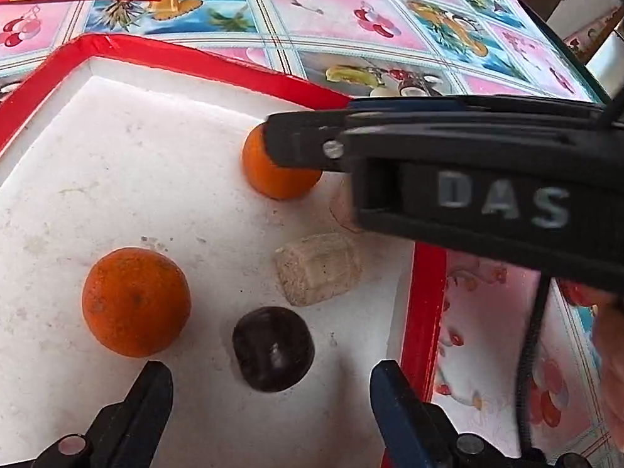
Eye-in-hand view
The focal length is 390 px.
- Suppose the camera were aimed squarely at the dark plum. Which way, left or right, should it pan to center the large orange at column 136, row 301?
- Left
- On a mirror-reversed display of this view, which side of the large orange at column 136, row 301 would the dark plum show up on, right or left?
- Left
